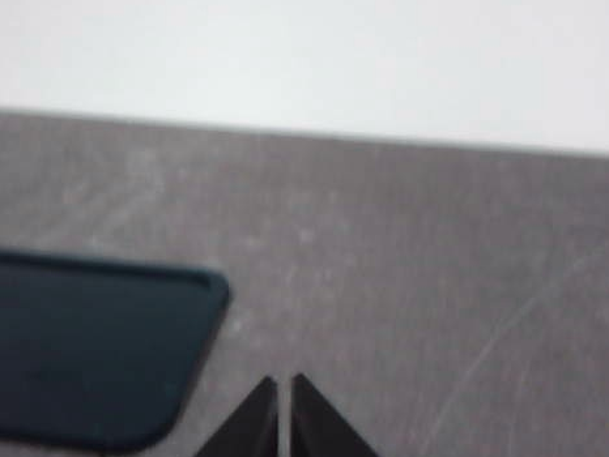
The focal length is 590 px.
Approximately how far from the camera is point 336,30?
2.204ft

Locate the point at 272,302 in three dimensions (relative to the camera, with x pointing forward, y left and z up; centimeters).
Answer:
(38.8, 2.1, -4.9)

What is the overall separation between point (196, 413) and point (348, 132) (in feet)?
1.59

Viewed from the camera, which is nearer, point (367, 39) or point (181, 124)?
point (367, 39)

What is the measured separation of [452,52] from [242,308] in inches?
16.97

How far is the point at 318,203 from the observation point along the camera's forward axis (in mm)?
536

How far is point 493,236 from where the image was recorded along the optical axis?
492 mm

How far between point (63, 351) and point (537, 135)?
574 millimetres

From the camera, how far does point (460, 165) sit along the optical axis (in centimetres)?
64.5

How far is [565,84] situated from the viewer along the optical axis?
66.9 centimetres

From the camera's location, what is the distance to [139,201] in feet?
1.71

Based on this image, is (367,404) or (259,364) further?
(259,364)

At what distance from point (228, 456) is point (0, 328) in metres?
0.31

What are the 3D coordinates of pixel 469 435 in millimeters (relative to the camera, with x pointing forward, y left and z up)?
(293, -82, -103)

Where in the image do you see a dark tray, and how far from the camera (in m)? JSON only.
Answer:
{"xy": [24, 334], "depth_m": 0.339}

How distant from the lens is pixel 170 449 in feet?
0.89

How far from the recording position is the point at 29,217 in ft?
1.58

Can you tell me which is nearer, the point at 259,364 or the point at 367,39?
the point at 259,364
